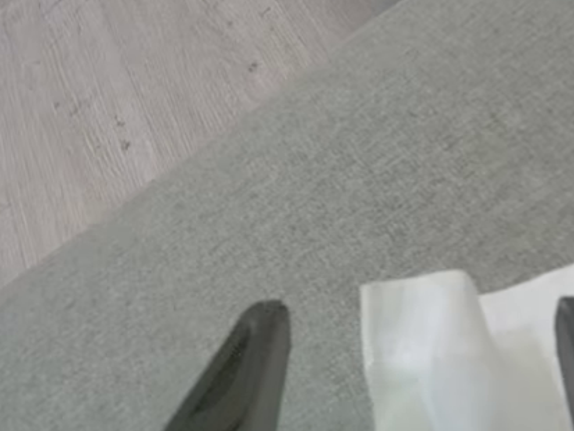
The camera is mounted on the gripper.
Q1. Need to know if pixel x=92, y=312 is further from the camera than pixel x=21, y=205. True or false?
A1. False.

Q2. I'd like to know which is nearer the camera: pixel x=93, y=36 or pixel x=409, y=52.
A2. Pixel x=409, y=52.

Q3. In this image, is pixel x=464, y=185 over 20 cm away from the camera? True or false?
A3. False.

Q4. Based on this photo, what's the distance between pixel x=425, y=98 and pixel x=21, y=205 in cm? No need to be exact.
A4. 70 cm.

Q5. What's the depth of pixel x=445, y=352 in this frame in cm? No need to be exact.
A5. 13 cm.

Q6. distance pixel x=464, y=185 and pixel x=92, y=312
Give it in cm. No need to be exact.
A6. 11 cm.

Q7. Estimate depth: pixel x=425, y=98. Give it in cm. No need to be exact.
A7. 17 cm.

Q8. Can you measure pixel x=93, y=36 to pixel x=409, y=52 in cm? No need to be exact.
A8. 74 cm.

